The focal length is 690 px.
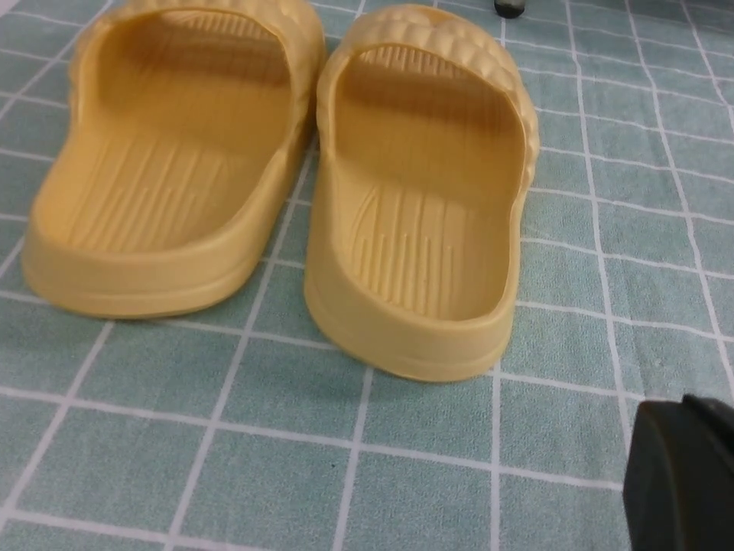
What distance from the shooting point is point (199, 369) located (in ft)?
0.817

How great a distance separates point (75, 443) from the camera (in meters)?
0.226

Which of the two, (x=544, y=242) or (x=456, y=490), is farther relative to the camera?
(x=544, y=242)

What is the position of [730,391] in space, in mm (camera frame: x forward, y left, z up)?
(263, -142, -45)

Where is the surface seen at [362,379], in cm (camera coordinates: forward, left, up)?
(25.2, 0.1, -3.8)

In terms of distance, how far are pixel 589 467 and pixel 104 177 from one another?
8.63 inches

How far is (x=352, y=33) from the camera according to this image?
1.001 ft

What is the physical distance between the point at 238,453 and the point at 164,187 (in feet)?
0.396

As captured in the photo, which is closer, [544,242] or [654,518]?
[654,518]

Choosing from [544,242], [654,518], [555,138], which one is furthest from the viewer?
[555,138]

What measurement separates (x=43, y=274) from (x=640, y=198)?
271 mm

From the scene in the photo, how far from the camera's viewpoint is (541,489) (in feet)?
0.745

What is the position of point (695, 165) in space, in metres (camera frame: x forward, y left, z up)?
(0.372, -0.181, 0.061)

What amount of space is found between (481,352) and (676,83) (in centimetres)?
29.3

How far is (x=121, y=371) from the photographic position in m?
0.246

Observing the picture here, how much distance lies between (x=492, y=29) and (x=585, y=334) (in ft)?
0.867

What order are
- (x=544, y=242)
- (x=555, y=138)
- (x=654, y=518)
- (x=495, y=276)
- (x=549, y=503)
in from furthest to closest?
(x=555, y=138), (x=544, y=242), (x=495, y=276), (x=549, y=503), (x=654, y=518)

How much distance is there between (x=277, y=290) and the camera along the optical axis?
27.8cm

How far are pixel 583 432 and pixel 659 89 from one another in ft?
0.899

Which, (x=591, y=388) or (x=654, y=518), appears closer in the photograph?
(x=654, y=518)

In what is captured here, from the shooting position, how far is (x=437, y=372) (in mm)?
238

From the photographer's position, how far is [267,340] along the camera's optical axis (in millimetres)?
260

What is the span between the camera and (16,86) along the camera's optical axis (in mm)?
358
